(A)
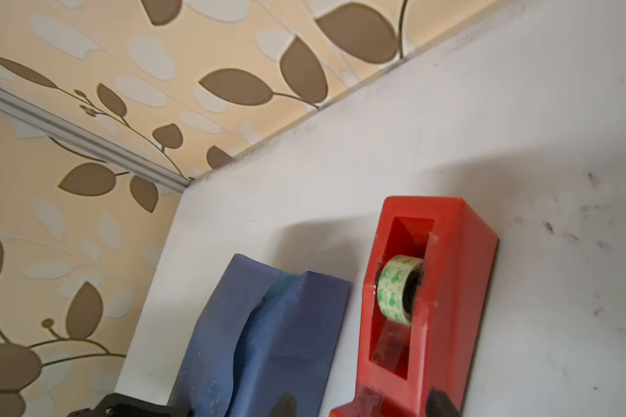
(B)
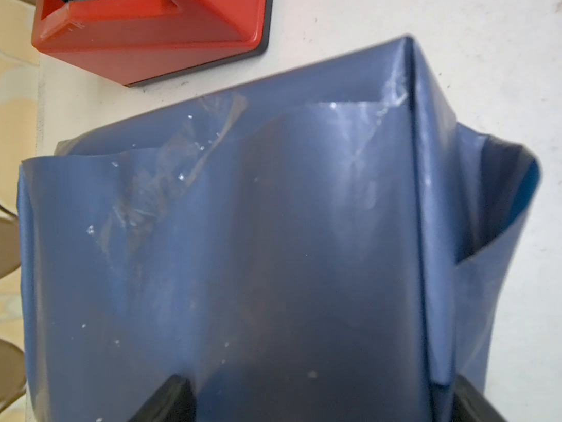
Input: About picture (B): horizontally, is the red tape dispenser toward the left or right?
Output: left
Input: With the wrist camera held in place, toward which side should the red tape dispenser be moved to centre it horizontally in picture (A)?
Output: left
